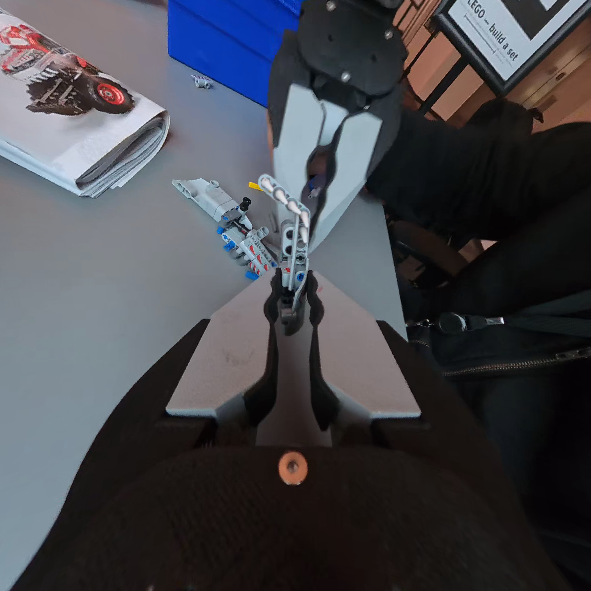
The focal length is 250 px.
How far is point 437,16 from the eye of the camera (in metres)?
0.529

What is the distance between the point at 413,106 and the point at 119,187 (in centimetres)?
535.8

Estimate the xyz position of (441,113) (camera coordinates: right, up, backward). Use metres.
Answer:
(2.560, 3.191, -4.346)

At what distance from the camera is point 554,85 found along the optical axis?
13.220ft

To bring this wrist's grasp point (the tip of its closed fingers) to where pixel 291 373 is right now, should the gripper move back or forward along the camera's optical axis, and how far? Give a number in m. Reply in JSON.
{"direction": "forward", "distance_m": 0.031}

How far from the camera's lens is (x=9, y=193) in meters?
0.146

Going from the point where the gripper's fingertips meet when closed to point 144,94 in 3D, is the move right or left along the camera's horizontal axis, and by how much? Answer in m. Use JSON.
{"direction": "left", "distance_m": 0.146}

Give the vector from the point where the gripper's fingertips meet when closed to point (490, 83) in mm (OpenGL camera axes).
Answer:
(455, 478, -426)

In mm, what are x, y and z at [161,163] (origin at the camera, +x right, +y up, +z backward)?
(-115, 113, -213)

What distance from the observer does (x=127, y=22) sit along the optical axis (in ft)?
0.919

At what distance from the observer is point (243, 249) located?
0.195 m

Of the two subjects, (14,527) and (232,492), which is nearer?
(232,492)

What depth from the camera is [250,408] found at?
69 millimetres

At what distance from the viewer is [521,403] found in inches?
9.38

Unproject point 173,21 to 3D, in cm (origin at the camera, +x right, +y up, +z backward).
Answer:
(-12.8, 28.9, -26.1)

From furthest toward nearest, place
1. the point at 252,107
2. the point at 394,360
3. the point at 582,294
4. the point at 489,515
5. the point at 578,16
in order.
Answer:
the point at 578,16, the point at 252,107, the point at 582,294, the point at 394,360, the point at 489,515

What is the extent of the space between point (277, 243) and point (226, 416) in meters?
0.190

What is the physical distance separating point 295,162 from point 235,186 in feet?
0.352

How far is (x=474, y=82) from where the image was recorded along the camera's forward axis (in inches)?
156.98

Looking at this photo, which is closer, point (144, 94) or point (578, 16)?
point (144, 94)

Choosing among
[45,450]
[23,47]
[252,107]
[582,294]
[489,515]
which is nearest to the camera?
[489,515]

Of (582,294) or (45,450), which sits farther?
(582,294)

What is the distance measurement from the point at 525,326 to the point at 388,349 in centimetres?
27.3

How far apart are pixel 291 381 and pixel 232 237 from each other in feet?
0.403

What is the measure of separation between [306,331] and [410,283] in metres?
0.422

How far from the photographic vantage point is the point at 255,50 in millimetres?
288

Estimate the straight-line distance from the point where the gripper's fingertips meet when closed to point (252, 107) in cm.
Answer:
30.1
